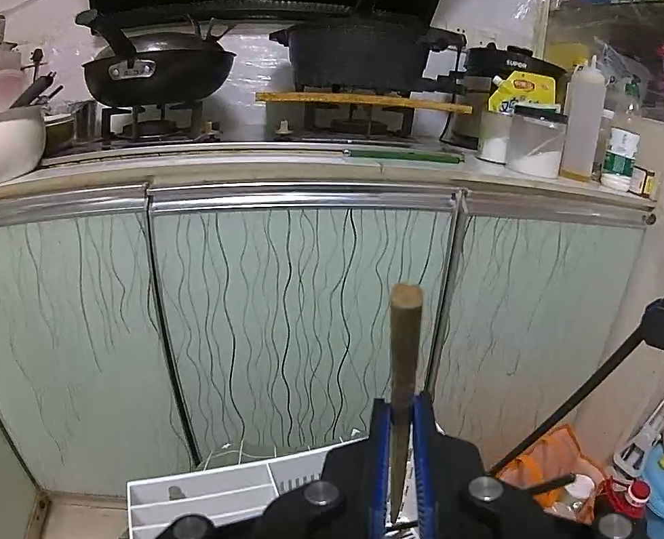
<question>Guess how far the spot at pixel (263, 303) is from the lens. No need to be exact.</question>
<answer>I'd estimate 62 centimetres.</answer>
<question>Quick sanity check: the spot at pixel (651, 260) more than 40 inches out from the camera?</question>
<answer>Nope</answer>
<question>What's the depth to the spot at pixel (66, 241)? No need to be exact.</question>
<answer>53 centimetres, roughly.</answer>
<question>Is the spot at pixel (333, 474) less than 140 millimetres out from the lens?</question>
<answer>Yep</answer>
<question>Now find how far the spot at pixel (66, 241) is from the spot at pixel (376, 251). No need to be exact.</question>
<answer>About 47 centimetres apart.</answer>
